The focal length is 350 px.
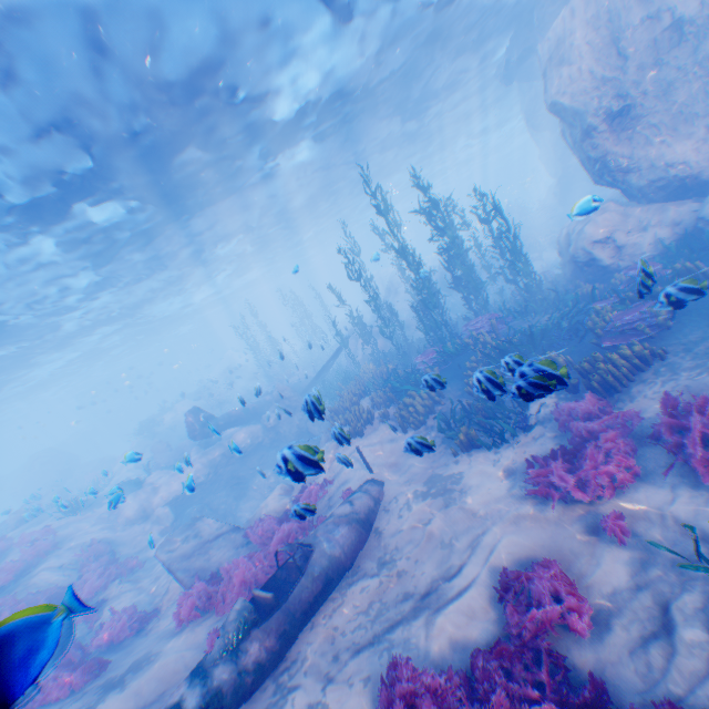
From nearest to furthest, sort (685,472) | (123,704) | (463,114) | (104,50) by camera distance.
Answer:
(685,472)
(123,704)
(104,50)
(463,114)

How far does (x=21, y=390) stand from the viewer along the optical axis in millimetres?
39812

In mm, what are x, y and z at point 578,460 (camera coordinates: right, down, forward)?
(4155, 1960, 6566)

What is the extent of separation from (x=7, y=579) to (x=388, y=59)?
25426mm

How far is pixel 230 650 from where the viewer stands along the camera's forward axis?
5562 mm

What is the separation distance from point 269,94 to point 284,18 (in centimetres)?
315

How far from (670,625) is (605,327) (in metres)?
7.12

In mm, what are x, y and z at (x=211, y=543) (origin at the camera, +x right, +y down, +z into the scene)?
(-4281, 5636, 10578)

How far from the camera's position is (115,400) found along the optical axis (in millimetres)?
55375

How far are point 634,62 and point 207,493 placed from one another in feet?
86.4

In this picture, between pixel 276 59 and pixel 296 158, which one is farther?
pixel 296 158

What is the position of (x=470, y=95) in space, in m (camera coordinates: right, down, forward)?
(8.07, -18.04, 24.72)

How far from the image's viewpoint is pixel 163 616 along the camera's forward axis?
978cm

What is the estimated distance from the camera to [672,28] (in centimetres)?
1077

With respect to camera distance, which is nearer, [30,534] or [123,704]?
[123,704]

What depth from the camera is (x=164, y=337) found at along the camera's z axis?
192 ft

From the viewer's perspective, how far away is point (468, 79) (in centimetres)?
2167

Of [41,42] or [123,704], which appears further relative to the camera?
[41,42]

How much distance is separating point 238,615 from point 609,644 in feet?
17.4

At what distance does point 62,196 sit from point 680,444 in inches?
725

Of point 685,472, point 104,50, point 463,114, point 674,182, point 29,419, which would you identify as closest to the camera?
point 685,472

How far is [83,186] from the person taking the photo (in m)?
12.6

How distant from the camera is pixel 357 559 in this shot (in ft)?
25.1
